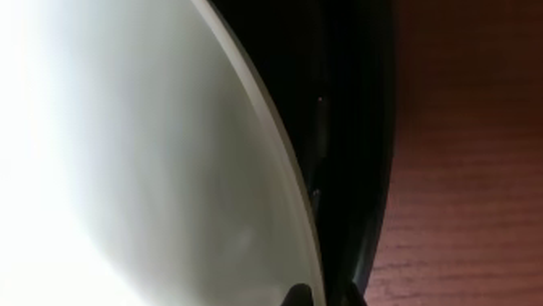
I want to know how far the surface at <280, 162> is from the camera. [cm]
11.0 cm.
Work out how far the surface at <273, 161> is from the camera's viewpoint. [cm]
11.1 cm.
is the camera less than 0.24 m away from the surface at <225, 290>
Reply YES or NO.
YES.
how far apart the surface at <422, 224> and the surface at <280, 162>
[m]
0.066 m.
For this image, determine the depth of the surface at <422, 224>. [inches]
6.1 in.
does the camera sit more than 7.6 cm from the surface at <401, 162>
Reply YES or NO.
YES.
